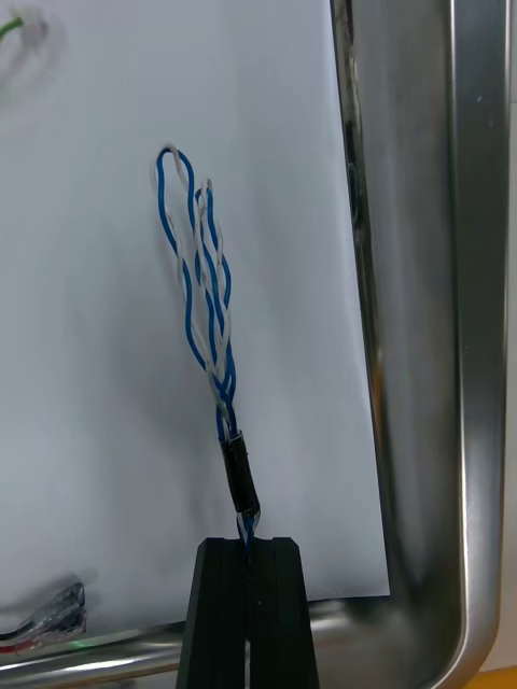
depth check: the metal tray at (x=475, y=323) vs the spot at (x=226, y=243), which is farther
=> the spot at (x=226, y=243)
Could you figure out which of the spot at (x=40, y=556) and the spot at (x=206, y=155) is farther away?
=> the spot at (x=40, y=556)
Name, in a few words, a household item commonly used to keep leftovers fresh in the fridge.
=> A lidded food container
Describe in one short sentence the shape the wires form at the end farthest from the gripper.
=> The wires form long, narrow, rounded loops.
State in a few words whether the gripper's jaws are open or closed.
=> Nearly closed, gripping the wire bundle
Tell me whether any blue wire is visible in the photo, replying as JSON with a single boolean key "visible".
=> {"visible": true}
